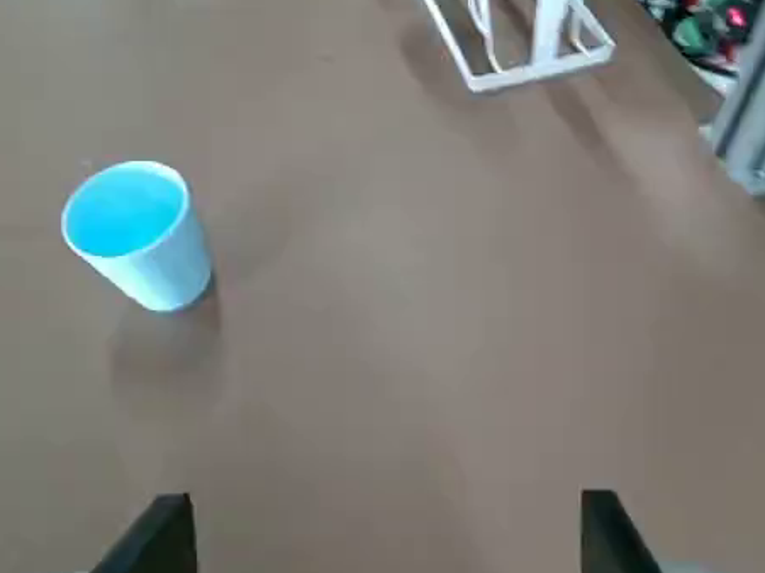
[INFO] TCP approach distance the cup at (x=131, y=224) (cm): 29.8
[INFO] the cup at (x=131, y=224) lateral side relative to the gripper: left
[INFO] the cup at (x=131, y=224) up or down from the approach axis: up
